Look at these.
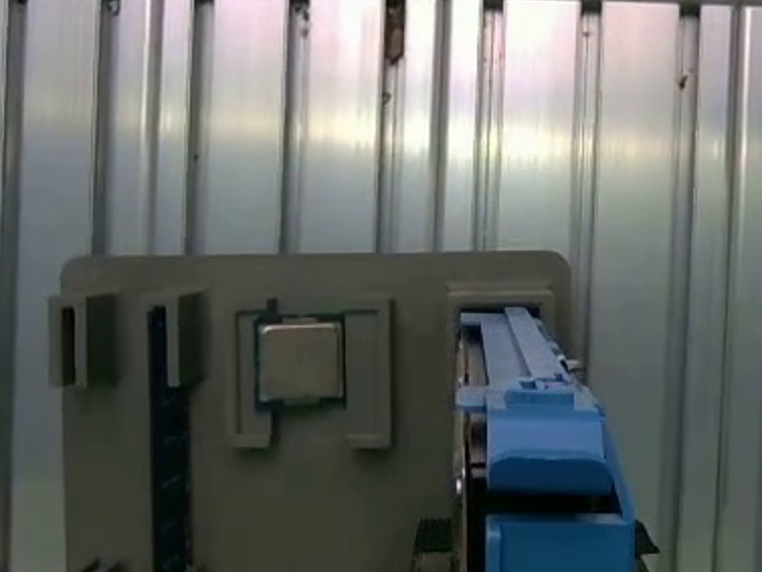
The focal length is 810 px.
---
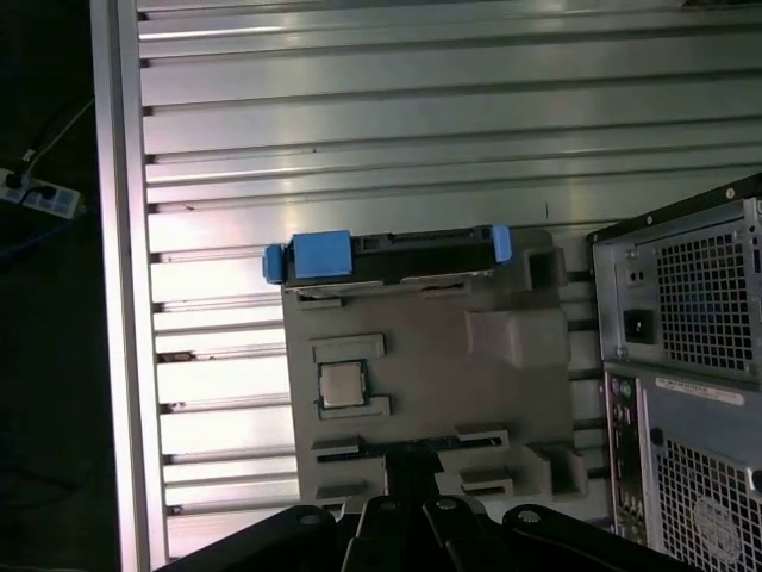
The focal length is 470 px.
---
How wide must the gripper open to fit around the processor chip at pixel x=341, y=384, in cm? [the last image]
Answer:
3.4 cm
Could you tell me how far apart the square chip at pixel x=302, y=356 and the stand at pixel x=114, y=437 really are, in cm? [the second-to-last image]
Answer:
8.8 cm
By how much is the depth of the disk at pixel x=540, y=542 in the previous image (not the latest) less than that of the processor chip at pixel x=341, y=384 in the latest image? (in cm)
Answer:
24.4 cm
